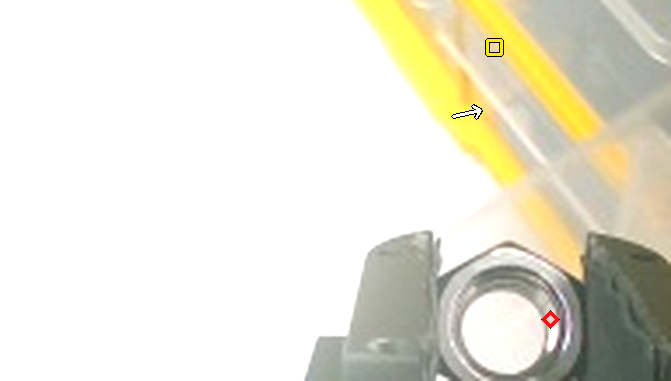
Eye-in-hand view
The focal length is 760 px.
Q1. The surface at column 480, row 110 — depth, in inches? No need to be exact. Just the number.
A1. 14

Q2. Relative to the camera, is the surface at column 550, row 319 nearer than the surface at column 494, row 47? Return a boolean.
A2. true

